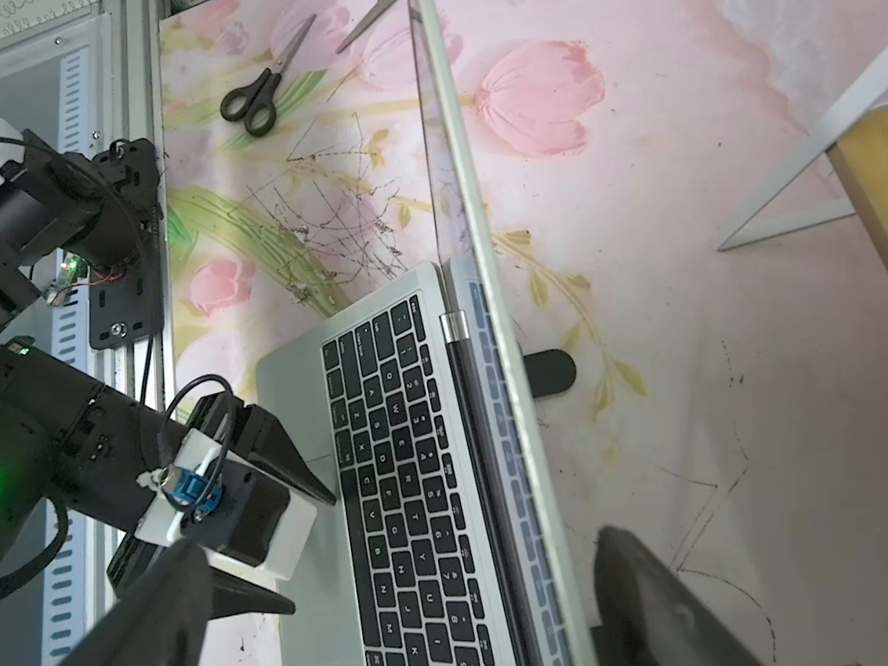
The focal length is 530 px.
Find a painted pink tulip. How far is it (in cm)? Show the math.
Pixel: (542, 85)
Edges: (476, 99), (602, 99)
Span in the image = 602 - 476 = 126 px
Real span ≈ 10.7 cm
Depth = focal length × real span / span in the image = 530 × 10.7 / 126 = 45.0 cm
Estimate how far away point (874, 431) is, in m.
0.339
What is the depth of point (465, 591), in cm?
23.4
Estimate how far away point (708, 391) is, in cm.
36.8
